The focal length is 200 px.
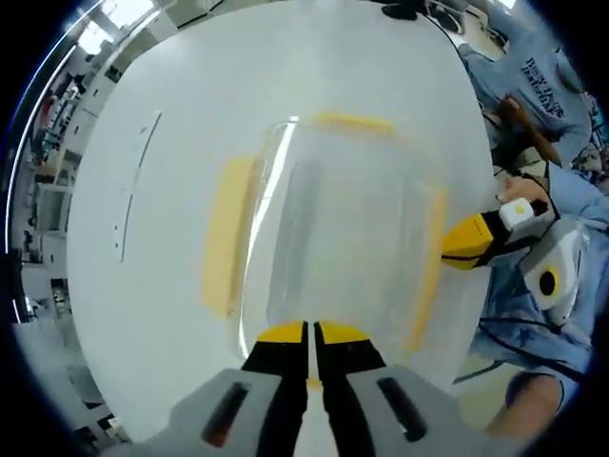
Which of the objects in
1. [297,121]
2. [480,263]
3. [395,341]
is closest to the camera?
[480,263]

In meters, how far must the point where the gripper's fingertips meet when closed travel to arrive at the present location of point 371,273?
0.10

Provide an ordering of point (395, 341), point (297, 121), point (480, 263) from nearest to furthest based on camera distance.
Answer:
1. point (480, 263)
2. point (395, 341)
3. point (297, 121)

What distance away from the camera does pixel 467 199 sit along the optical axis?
186 mm

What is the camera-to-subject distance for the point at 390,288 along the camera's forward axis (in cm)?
19.0

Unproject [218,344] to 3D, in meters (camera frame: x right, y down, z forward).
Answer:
(-0.118, 0.149, 0.206)

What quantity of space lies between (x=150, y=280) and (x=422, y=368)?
15.74 inches

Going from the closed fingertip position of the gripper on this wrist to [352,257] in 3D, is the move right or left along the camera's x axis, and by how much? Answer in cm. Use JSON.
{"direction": "right", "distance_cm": 4.5}

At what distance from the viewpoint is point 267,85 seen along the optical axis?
23.5 cm

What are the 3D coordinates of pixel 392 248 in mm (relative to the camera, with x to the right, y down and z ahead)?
(84, 22, 194)

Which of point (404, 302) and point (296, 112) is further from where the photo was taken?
point (296, 112)

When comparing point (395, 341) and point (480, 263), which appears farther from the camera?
point (395, 341)

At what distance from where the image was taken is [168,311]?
8.68 inches

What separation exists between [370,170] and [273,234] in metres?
0.12

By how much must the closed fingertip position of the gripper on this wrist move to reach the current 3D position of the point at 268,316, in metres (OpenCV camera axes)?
(-0.043, 0.047, 0.078)

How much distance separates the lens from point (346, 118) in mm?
214

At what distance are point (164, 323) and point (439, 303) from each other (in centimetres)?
37.5

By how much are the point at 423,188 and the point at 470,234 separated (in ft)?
0.33

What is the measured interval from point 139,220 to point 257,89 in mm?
282

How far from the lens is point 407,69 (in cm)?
21.1

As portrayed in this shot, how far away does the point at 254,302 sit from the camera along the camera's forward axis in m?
0.21

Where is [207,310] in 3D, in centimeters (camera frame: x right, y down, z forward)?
(-12.8, 10.4, 21.2)

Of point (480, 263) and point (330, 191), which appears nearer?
point (480, 263)

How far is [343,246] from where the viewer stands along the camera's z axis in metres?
0.20

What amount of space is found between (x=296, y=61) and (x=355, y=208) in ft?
0.83

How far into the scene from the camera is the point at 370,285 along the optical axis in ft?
0.63

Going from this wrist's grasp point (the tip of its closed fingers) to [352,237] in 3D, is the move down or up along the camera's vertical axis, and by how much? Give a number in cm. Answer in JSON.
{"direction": "up", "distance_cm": 4.0}
